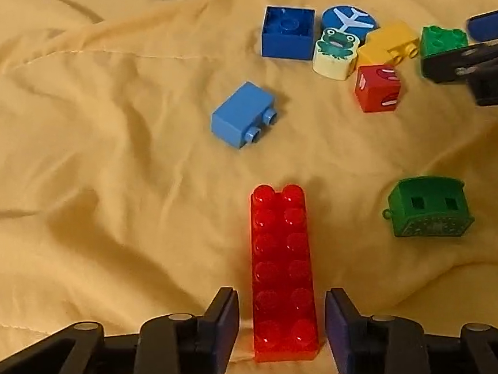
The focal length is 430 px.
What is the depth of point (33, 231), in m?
0.165
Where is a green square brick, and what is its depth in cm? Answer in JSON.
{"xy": [440, 40], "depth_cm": 24.9}
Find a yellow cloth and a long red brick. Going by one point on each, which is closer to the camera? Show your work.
Yellow cloth: pixel (51, 138), depth ≈ 21.2 cm
Long red brick: pixel (282, 276), depth ≈ 15.5 cm
Compare the depths: 15.5 < 21.2
Closer: long red brick
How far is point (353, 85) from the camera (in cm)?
24.9
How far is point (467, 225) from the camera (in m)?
0.190
